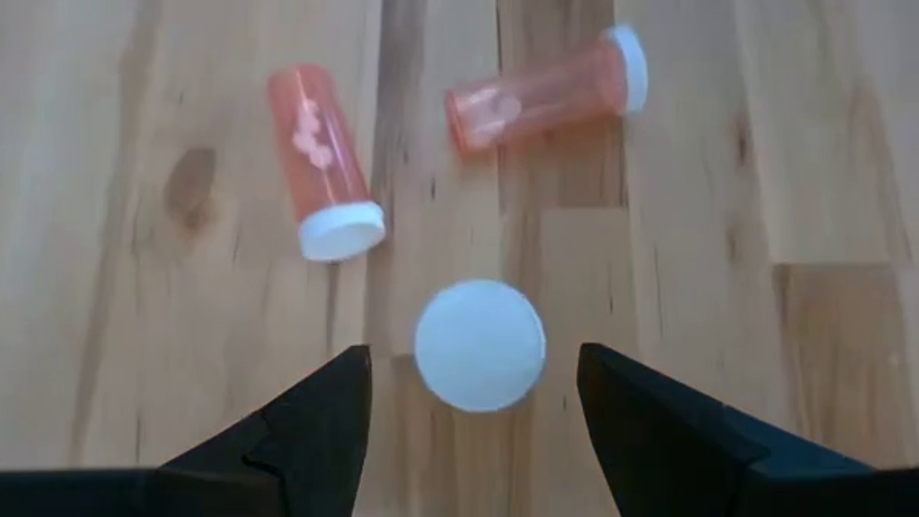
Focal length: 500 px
| end effector to the pink bottle seen at column 591, row 85 axial | 8.6 centimetres |
| the white cap seen at column 478, row 331 separation from fingertips | 1.2 centimetres |
| L/R of the pink bottle seen at column 591, row 85 w.r.t. gripper | right |
